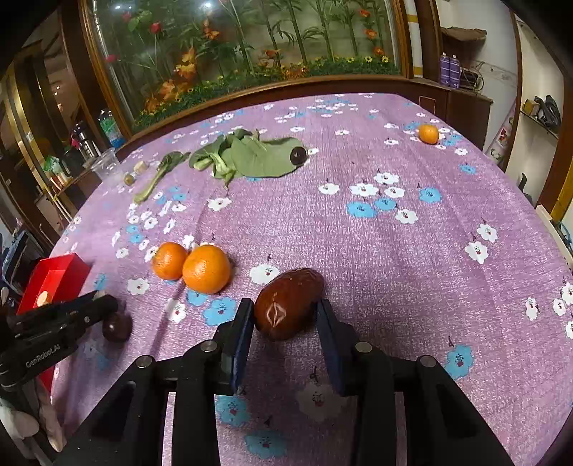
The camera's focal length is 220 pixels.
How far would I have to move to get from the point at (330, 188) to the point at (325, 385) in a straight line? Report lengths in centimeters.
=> 17.4 centimeters.
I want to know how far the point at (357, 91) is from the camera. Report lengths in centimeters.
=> 93.3 centimeters.
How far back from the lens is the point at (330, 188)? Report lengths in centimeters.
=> 21.0 centimeters.
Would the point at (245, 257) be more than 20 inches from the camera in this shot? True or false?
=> False.
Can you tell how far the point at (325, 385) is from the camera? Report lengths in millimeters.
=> 103 millimeters.
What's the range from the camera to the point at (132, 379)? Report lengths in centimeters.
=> 5.3 centimeters.
